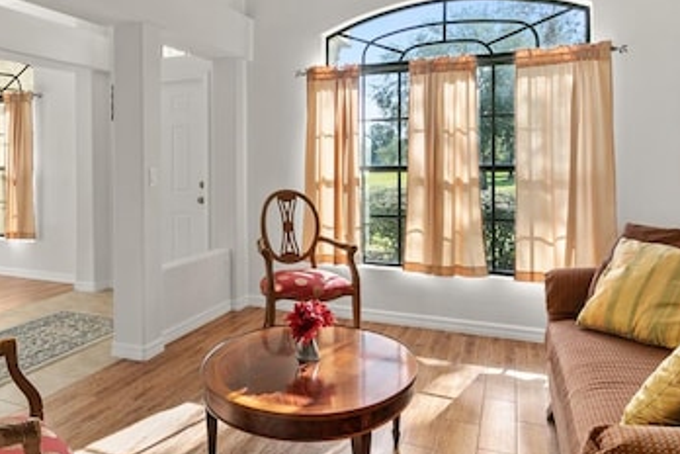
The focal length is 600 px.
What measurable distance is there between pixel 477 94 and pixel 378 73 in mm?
750

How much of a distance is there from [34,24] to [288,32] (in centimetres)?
204

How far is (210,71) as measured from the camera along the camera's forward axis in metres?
5.23

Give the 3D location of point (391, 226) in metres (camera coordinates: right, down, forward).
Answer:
(0.37, -0.02, 4.78)

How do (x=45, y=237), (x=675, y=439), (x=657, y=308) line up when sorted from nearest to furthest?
(x=675, y=439)
(x=657, y=308)
(x=45, y=237)

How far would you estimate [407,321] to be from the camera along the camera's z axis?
15.4 feet

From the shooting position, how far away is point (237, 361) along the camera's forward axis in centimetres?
242

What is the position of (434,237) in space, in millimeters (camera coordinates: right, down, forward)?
(645, 60, 4485)

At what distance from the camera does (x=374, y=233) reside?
4.82m

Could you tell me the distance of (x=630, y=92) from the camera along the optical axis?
4107mm

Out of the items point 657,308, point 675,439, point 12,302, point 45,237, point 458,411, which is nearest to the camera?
point 675,439

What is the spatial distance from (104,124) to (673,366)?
4.81m

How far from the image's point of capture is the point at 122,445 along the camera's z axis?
2610 mm

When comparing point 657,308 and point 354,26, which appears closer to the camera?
point 657,308

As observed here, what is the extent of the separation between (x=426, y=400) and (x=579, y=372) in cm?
111

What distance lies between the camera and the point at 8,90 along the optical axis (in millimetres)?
5846

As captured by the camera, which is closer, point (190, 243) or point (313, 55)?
point (313, 55)

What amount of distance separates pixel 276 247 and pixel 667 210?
263 centimetres

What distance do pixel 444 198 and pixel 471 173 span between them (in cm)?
26

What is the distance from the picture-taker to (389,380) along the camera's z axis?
7.61ft

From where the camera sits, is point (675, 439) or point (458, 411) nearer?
point (675, 439)

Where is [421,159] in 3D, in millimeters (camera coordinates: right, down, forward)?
(561, -499, 4457)

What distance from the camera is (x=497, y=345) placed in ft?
14.2
